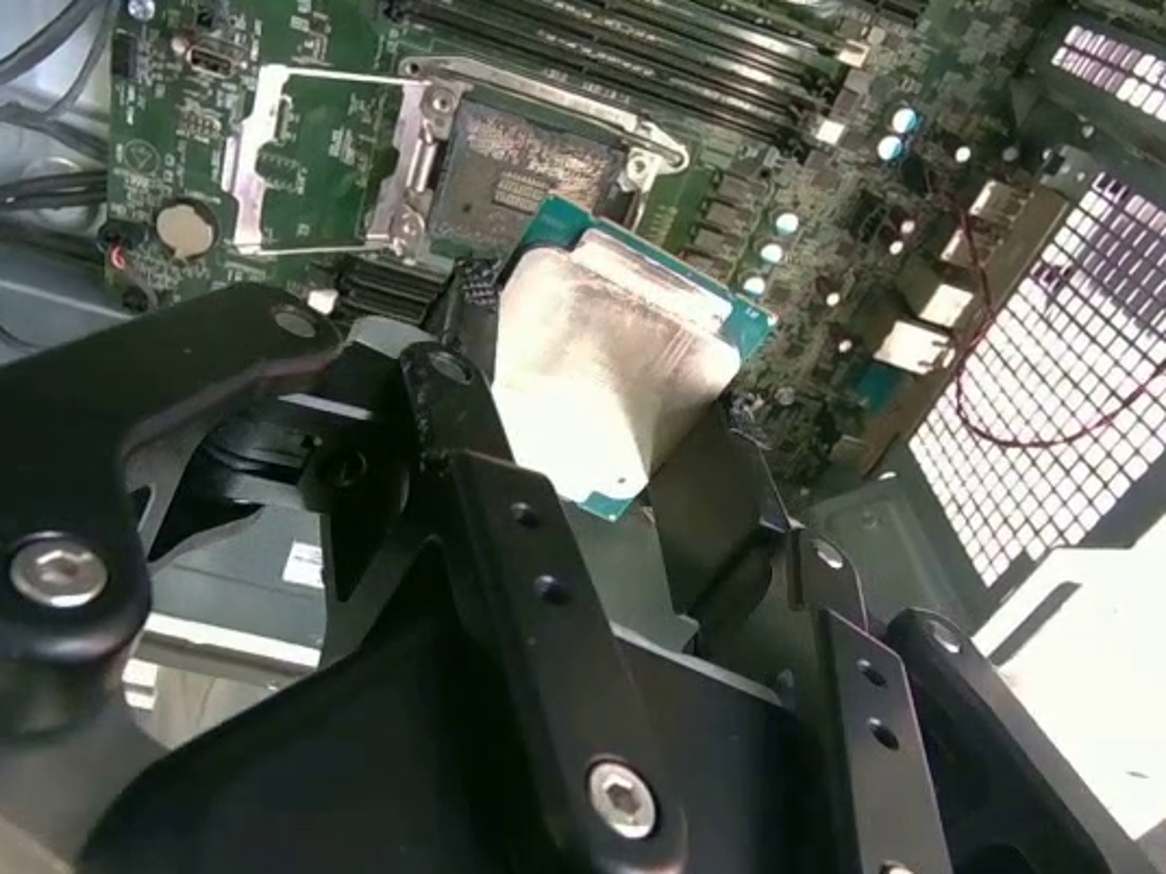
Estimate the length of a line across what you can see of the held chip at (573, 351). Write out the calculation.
Actual size ≈ 4.0 cm
Edge pixels: (499, 308), (693, 421)
Size in the image = √((693 − 499)² + (421 − 308)²) = 225 px
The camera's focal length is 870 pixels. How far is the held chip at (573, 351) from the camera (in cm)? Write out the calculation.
Depth = focal length × actual size / size in the image = 870 × 4.0 / 225 = 15.5 cm
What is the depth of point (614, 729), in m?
0.07
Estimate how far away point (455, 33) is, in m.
0.28
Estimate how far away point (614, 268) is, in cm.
13.7
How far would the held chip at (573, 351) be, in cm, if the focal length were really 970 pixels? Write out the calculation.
Depth = focal length × actual size / size in the image = 970 × 4.0 / 225 = 17.2 cm
